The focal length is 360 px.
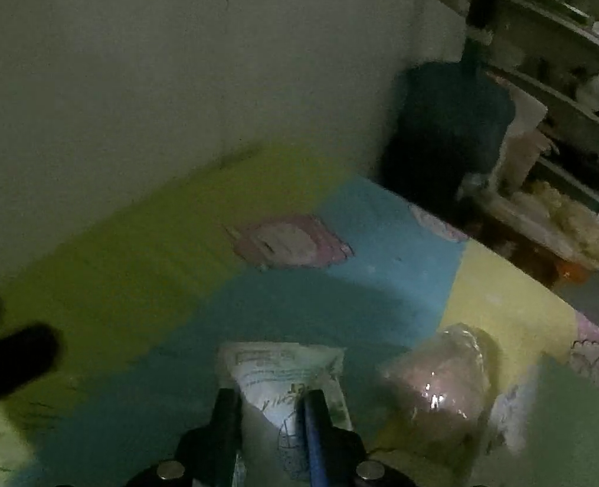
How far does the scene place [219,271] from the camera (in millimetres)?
240

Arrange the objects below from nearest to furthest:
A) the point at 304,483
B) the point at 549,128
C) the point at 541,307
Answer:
the point at 304,483 → the point at 541,307 → the point at 549,128

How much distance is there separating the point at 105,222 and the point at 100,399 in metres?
0.163

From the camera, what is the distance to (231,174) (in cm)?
34.8

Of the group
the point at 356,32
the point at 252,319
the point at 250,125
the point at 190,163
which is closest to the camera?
the point at 252,319

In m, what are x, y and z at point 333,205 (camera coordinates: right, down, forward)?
(0.030, -0.034, 0.323)

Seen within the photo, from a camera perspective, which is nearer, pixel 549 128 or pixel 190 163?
pixel 190 163

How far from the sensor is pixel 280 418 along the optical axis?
0.103m

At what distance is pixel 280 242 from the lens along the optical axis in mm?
273

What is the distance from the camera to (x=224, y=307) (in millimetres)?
216

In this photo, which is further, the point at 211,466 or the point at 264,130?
the point at 264,130

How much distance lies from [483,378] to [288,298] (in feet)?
0.416

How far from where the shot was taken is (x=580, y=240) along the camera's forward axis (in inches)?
33.93

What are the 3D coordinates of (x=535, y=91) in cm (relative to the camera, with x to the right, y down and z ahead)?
(120.7, -83.4, 147.0)

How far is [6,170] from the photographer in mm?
179

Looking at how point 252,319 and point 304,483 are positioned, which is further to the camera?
point 252,319

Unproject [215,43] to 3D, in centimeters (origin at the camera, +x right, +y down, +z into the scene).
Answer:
(-7.2, -18.8, 29.3)

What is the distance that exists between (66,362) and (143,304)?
6.1cm

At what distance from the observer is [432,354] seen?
0.169 meters

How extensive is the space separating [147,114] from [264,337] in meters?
0.204

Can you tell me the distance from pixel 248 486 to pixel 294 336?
0.113 metres

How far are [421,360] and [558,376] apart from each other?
0.234 feet

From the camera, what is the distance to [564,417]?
0.108m
